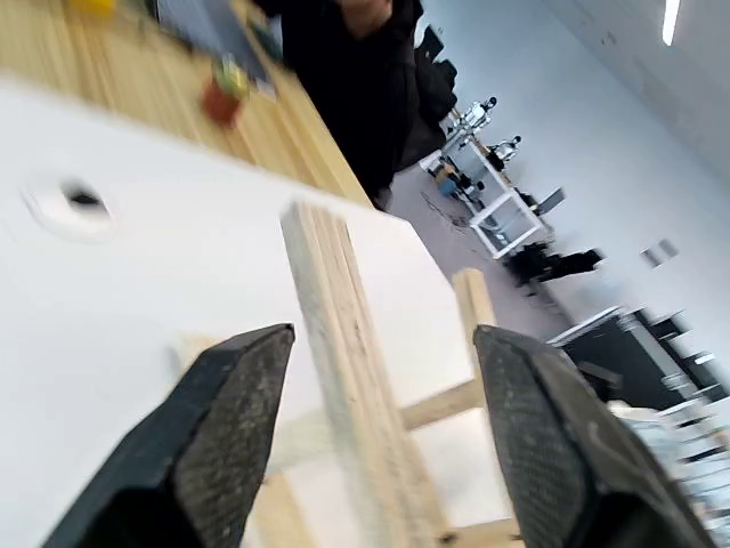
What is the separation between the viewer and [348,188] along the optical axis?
75.7cm

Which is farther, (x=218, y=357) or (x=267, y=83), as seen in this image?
(x=267, y=83)

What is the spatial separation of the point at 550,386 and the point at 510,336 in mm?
20

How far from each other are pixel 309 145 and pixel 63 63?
415 mm

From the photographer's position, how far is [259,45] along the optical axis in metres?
0.784

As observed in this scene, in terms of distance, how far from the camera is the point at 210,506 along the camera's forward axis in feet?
0.197

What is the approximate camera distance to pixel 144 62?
1.552ft

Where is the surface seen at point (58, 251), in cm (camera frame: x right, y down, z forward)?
(-23.9, -3.8, 25.9)

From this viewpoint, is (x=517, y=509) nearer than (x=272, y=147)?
Yes

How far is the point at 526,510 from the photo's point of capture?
69mm

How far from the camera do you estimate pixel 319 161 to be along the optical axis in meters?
0.720

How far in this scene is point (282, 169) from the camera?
589mm

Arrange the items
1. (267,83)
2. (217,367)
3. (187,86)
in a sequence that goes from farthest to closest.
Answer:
(267,83) > (187,86) > (217,367)

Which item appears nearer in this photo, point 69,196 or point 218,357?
point 218,357

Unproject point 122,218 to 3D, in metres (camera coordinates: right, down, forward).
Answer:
(-0.229, -0.075, 0.312)

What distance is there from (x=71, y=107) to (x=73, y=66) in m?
0.097

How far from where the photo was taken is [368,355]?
0.140 meters

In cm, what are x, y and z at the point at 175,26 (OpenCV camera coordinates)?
(-32.6, -44.5, 55.7)

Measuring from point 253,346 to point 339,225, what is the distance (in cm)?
10.3

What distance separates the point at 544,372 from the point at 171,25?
0.756m

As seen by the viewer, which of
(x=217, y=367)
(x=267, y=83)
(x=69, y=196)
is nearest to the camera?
(x=217, y=367)

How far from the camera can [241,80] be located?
520 mm
